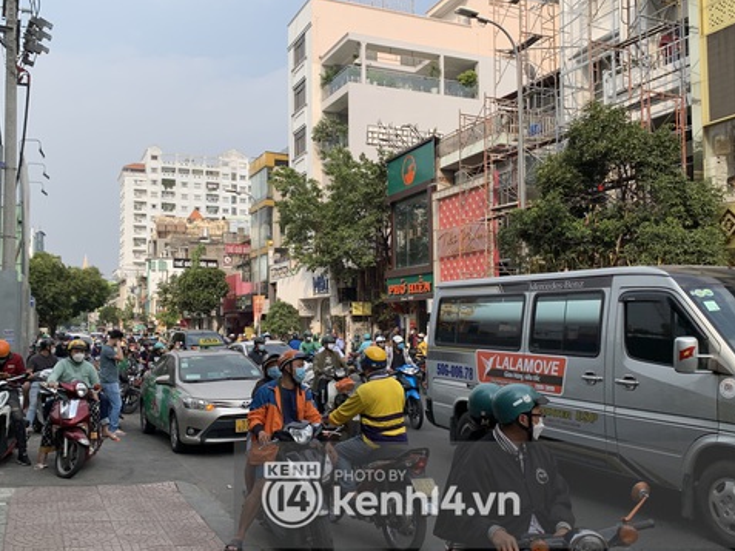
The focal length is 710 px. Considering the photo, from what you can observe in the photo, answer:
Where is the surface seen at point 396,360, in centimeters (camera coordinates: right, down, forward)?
(59, 172, 1426)

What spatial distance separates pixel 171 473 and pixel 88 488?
1.36 meters

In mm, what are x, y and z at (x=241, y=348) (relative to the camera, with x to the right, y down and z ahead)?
(-3188, 1849, 17921)

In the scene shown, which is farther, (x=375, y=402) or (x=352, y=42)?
(x=352, y=42)

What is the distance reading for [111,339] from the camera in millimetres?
11752

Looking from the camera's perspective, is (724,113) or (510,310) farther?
(724,113)

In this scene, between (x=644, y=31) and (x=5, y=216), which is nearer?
(x=5, y=216)

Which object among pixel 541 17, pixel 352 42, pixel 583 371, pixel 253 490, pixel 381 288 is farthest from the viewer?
pixel 352 42

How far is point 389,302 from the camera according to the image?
33.5 meters

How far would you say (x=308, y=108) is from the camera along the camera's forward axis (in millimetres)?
45205

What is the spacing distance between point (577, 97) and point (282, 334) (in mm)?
22157

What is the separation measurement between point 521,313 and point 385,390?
11.0 feet

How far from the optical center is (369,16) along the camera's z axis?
154 ft

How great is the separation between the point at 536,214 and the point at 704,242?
3.58m

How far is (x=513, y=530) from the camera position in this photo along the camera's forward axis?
2.99 metres

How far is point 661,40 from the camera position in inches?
813

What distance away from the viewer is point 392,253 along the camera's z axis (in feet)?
110

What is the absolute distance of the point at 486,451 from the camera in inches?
121

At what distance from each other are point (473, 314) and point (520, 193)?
35.9ft

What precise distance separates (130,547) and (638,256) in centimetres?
1233

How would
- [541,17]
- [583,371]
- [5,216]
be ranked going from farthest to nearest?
[541,17]
[5,216]
[583,371]

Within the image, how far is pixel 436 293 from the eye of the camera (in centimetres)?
1053

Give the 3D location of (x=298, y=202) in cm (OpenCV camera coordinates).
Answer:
(-337, -355, 3470)
